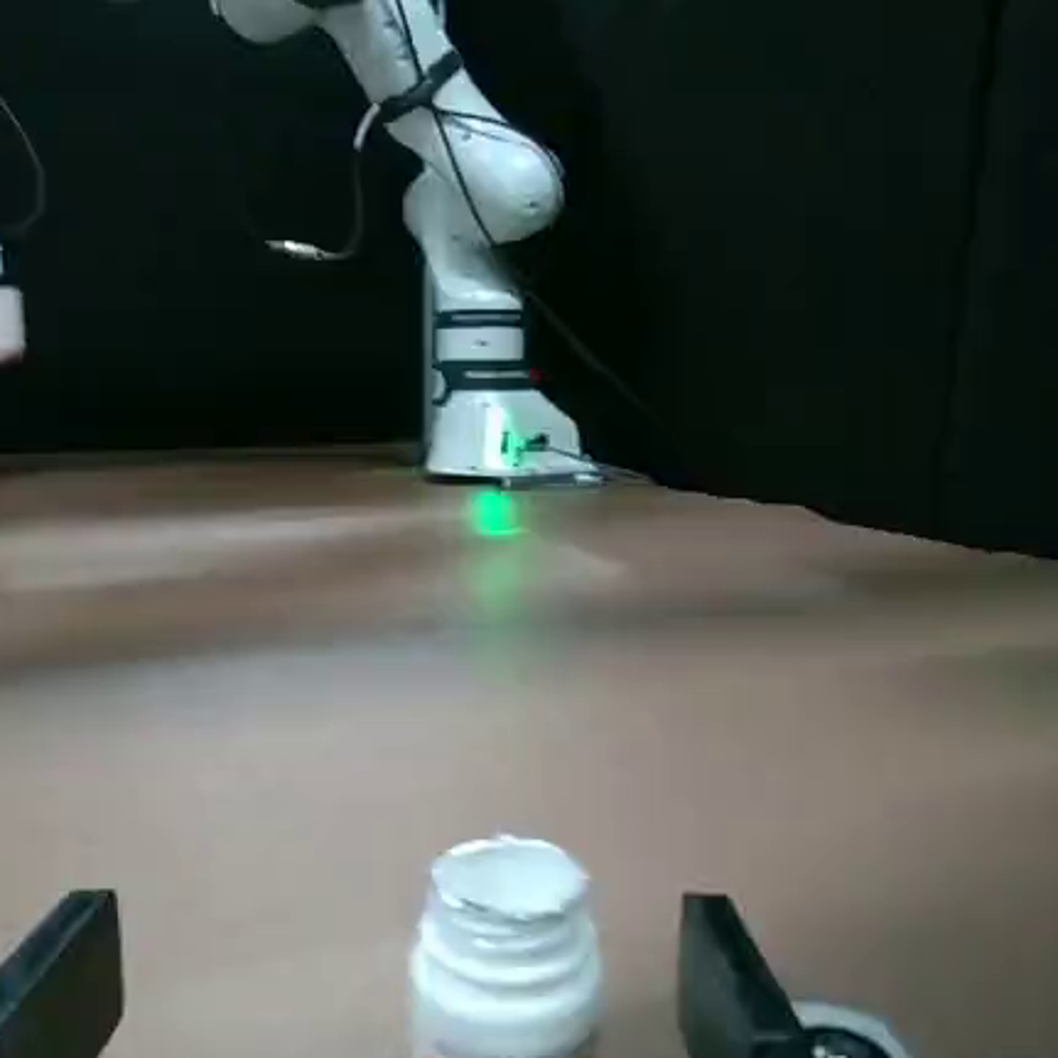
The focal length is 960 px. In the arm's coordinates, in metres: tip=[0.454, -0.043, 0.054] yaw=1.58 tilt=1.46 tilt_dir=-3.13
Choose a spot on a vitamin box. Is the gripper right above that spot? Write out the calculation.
Vitamin box: at (506, 1010)
Spot straight below the gripper: (410, 1005)
Gap right in the image ~ 0.016 m
Gap up in the image ~ -0.006 m
Image right, in the arm's axes = (cos(yaw), sin(yaw)) = (cos(1.58), sin(1.58)) = (-0.009, 1.000)
Image up, in the arm's axes = (-sin(yaw), cos(yaw)) = (-1.000, -0.009)
Move = gap right * image right + gap up * image up = 0.016 * (-0.009, 1.000) + (-0.006) * (-1.000, -0.009) = (0.006, 0.016) m
Target = tip + move = (0.454, -0.043) + (0.006, 0.016) = (0.460, -0.027) m
Length of the move = sqrt(0.006**2 + 0.016**2) = 0.017 m
Lined up (within 0.02 m)? 0.017 < 0.02, so yes
